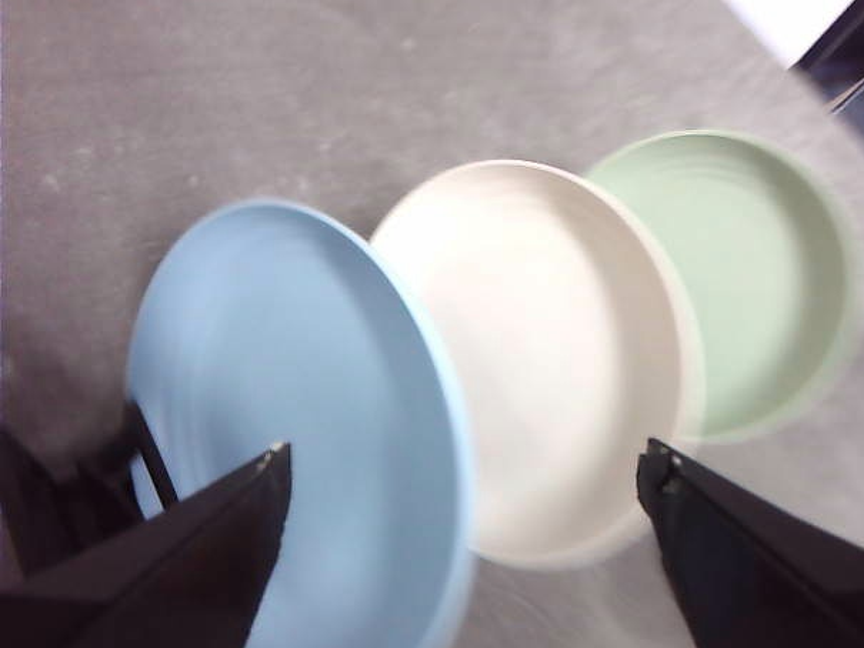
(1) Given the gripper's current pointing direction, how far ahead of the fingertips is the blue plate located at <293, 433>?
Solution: 13.1 centimeters
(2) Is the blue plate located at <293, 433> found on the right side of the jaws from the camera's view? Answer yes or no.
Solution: no
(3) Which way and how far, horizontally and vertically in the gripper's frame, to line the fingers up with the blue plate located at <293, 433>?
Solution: left by 7.5 centimeters, down by 6.7 centimeters
